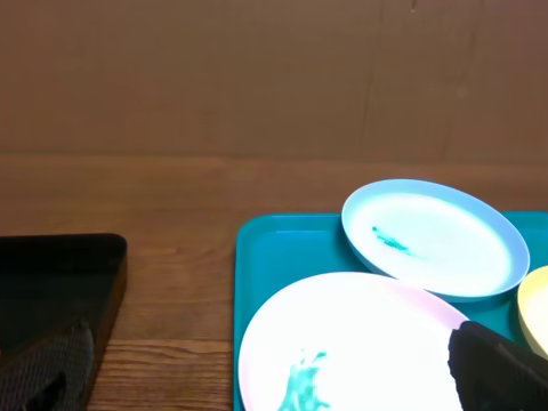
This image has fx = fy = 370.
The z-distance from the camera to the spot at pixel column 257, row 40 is 0.535 metres.
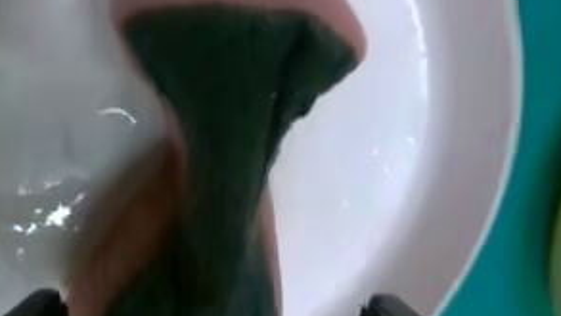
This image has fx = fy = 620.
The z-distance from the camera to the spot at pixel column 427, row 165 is 0.162 metres.
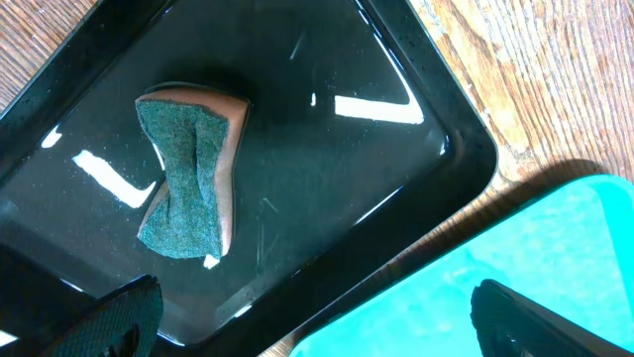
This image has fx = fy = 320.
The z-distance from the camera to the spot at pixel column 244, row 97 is 0.179 metres.
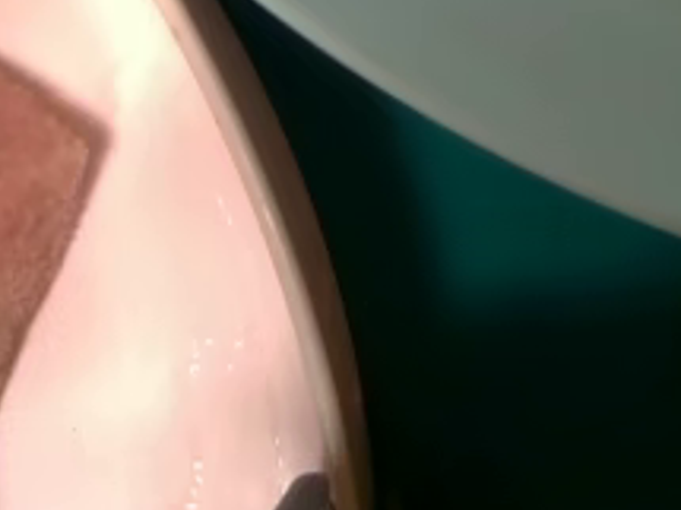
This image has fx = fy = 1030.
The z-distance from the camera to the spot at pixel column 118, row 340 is 0.107 metres.
